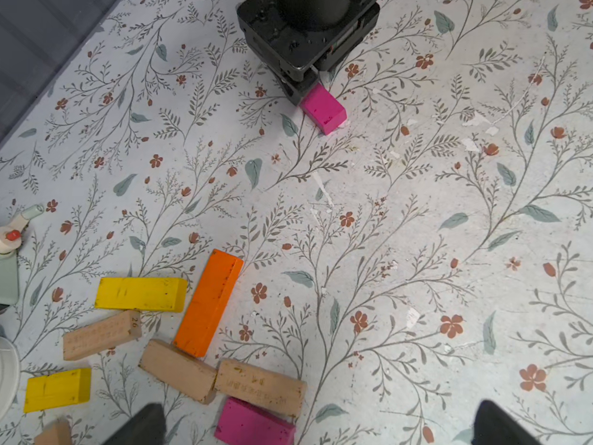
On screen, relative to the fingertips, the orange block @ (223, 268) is higher.
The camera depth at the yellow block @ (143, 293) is 30.7 cm.
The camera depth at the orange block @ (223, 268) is 29.8 cm.
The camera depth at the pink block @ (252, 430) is 25.3 cm.
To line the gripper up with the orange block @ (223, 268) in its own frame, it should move 8.6 cm to the left and 7.2 cm down.
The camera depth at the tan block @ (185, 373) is 27.7 cm.
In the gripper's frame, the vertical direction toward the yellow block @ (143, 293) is down.
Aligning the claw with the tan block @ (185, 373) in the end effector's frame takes 11.3 cm to the left and 13.6 cm down.
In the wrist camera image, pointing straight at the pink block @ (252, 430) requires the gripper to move down.
